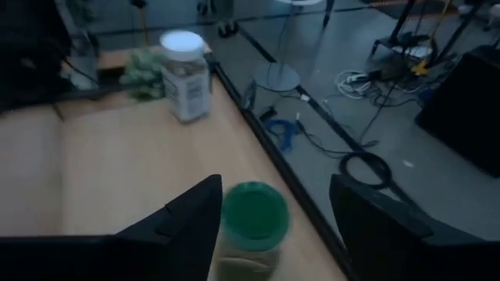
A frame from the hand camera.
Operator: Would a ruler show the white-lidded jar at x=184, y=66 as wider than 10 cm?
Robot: No
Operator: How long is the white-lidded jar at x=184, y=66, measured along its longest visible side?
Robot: I make the white-lidded jar at x=184, y=66 about 10.8 cm.
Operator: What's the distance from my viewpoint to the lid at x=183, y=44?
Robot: It's about 26.9 cm away.
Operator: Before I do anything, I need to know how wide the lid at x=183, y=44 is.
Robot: Just about 4.4 cm.
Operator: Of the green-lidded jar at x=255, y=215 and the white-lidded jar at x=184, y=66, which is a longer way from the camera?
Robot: The white-lidded jar is the farther one.
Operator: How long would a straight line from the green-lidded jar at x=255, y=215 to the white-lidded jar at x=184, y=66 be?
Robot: It's about 19.4 cm.
